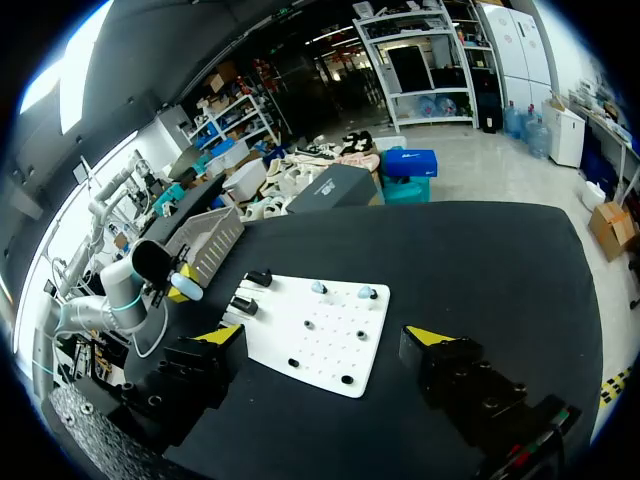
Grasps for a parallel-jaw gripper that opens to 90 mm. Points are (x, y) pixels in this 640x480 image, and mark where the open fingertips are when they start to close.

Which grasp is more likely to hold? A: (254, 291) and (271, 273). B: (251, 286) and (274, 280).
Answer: A

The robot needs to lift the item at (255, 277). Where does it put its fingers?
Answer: [[252, 292], [273, 274]]

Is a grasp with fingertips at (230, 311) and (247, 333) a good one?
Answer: No

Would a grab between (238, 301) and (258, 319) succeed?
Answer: Yes

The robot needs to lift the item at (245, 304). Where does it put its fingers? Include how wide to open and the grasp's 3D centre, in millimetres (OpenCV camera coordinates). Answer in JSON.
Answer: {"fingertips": [[238, 322], [255, 294]], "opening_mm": 62, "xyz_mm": [-139, 104, 353]}

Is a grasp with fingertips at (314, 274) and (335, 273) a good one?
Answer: No

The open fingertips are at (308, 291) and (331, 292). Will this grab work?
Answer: Yes

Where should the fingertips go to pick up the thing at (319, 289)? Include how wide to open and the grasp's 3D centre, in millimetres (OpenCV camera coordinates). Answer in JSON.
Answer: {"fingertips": [[315, 299], [325, 280]], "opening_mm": 35, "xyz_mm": [-6, 60, 324]}

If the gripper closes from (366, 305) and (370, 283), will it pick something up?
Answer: Yes

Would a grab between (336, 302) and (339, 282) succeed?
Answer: No

